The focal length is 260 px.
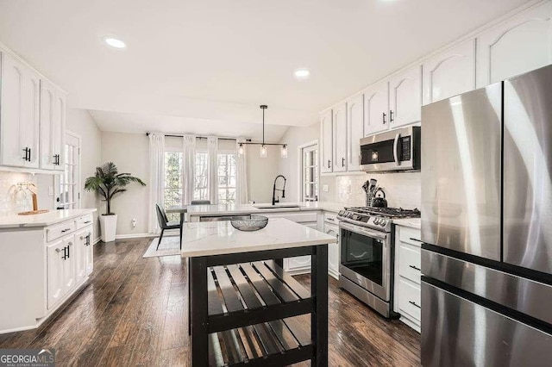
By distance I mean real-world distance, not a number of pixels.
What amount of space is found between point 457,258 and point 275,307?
116cm

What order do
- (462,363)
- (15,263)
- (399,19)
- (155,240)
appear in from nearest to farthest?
(462,363), (399,19), (15,263), (155,240)

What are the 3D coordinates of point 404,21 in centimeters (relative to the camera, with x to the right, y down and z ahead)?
(94, -119, 189)

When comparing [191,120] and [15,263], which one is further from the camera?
[191,120]

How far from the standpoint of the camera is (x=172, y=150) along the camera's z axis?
6402 millimetres

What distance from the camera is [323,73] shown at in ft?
9.12

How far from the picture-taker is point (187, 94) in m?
3.42

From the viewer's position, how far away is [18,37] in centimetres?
210

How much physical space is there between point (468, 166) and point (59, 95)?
424 centimetres

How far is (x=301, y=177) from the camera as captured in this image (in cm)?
578

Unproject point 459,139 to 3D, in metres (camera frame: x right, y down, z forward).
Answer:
(1.13, -0.27, 1.58)

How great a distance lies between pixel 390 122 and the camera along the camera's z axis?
277cm

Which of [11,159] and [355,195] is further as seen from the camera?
[355,195]

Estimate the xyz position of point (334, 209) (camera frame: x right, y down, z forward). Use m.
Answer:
(0.76, 0.34, 3.34)

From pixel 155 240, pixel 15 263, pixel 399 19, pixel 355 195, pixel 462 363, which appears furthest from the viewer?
pixel 155 240

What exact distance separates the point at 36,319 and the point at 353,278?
301 cm

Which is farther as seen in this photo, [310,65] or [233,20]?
[310,65]

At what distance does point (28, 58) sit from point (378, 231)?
370 cm

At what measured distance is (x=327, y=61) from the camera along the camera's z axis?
8.23 feet

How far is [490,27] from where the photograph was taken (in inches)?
74.0

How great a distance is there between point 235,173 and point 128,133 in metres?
2.70

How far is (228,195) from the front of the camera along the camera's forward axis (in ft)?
22.6

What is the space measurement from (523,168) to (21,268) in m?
3.63
